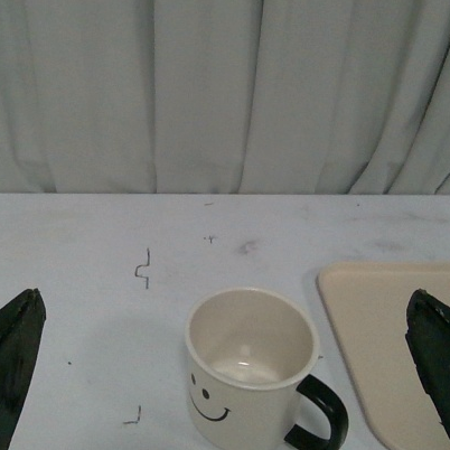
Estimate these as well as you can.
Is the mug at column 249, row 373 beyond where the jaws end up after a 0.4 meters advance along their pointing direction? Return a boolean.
false
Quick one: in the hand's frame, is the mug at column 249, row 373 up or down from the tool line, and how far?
down 0.251 meters
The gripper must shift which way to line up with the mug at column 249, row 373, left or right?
right
